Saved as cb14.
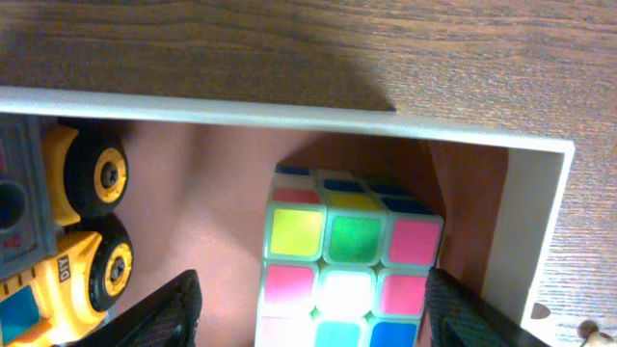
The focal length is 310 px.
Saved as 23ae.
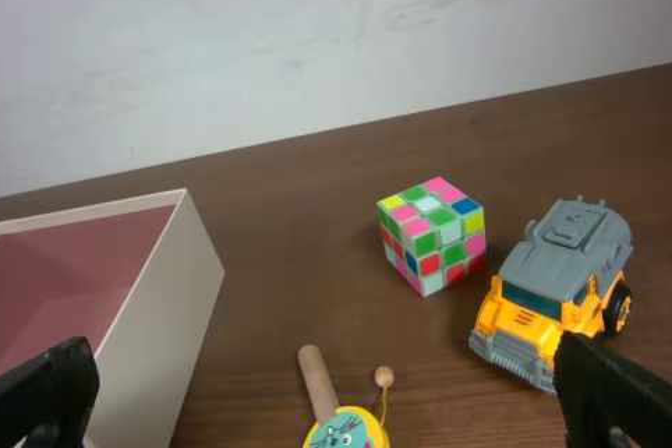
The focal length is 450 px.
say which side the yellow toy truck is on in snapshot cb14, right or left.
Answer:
Left
